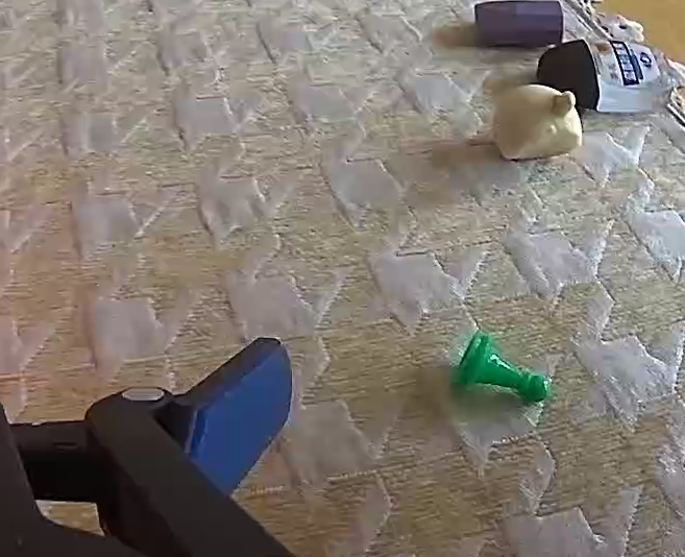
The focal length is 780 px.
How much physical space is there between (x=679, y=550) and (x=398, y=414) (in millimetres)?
81

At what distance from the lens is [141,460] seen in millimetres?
87

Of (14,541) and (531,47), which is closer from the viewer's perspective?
(14,541)

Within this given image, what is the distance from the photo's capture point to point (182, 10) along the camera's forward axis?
326 mm

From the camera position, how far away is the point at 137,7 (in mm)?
328

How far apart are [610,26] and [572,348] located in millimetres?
177

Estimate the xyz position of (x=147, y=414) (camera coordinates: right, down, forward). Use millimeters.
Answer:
(-26, 18, 101)

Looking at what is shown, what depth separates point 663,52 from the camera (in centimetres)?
31.5

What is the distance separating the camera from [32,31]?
0.318 meters

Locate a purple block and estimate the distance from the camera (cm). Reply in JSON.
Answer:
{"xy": [519, 22], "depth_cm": 30.2}

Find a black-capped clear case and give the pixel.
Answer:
[610, 76]

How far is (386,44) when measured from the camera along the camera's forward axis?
1.022 ft

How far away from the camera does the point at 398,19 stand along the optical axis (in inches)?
12.77

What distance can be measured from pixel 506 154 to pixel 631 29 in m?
0.119

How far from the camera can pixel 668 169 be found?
265mm

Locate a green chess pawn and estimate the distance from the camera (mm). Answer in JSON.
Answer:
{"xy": [500, 371], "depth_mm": 204}

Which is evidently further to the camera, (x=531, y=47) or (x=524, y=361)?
(x=531, y=47)

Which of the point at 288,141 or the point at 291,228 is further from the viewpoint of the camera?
the point at 288,141

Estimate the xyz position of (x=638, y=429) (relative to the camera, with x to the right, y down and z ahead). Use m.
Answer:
(0.079, 0.043, 0.200)

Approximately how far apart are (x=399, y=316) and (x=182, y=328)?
63 mm
